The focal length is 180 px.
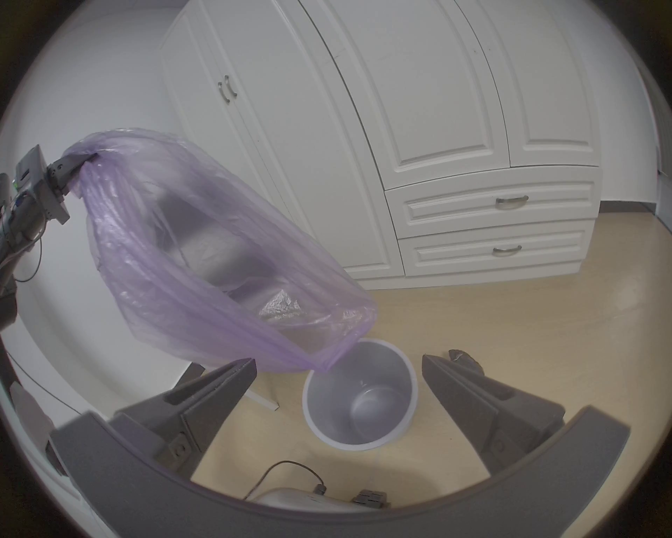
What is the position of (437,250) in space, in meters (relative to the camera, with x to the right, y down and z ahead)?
(0.370, -0.069, 0.609)

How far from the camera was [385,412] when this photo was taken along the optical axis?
41.4cm

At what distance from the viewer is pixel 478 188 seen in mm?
422

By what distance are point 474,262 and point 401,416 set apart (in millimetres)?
568

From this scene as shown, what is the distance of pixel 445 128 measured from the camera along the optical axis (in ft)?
1.204

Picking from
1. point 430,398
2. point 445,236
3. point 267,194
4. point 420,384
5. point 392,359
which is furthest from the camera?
point 267,194

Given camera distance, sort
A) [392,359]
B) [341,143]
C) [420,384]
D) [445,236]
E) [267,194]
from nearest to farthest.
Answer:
[392,359]
[420,384]
[341,143]
[445,236]
[267,194]

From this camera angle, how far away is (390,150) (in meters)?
0.461

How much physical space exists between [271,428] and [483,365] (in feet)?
2.323

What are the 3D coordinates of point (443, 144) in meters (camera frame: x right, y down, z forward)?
(0.297, -0.346, 0.396)

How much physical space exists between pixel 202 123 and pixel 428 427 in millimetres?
1387

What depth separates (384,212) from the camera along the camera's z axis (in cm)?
59.5

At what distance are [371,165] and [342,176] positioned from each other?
106 millimetres

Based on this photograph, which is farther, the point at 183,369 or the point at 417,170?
the point at 183,369

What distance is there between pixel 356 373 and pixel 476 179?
643mm

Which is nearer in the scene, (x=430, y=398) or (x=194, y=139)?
(x=430, y=398)

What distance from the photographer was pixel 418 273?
701 millimetres

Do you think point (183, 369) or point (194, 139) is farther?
point (183, 369)

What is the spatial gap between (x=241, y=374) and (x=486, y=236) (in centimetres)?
71.8

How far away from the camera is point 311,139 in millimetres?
513

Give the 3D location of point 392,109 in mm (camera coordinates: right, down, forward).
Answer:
(156, -437, 385)

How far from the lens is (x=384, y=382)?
1.494 ft

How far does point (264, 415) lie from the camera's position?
528 mm
